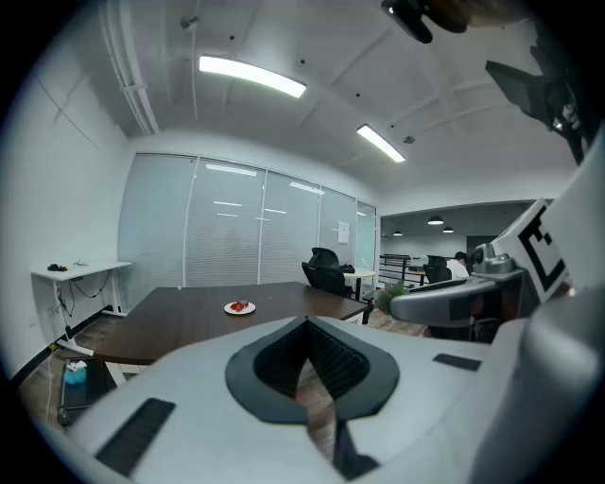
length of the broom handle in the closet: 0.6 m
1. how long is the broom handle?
the broom handle is 0.6 m long.
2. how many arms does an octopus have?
eight arms
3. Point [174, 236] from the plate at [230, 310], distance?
5.7 ft.
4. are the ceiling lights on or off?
they're on
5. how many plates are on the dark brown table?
just one
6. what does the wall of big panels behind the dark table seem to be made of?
it seems to be made of glass panels set in thin frames.
